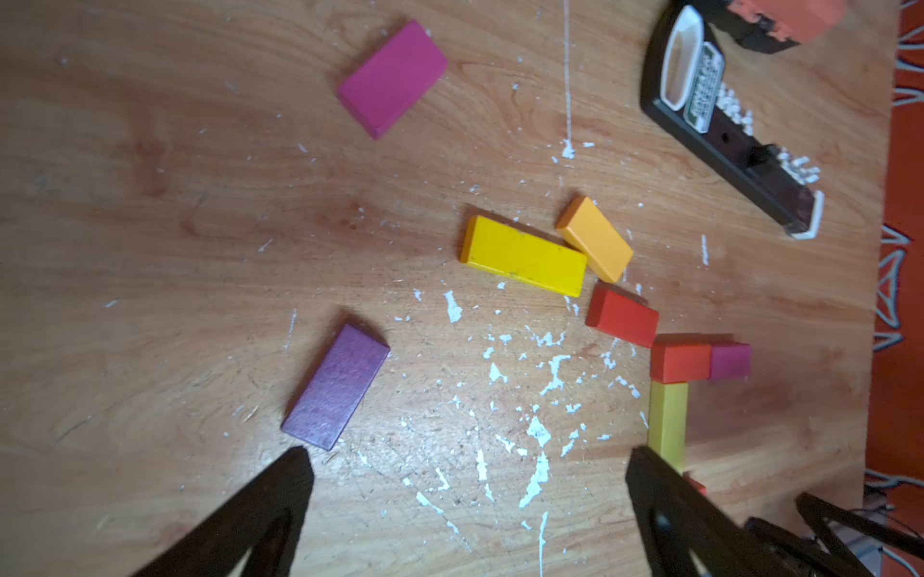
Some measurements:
1. How far past the fingertips, in the pointing direction, is the long yellow block located at (669, 395) in centimetres?
approximately 14 cm
2. State the lateral offset of the long yellow block located at (669, 395) with respect to the gripper tips. Use centimetres.
right 17 cm
3. Current distance from fingertips to the purple block located at (315, 421) in centimetres?
approximately 11 cm
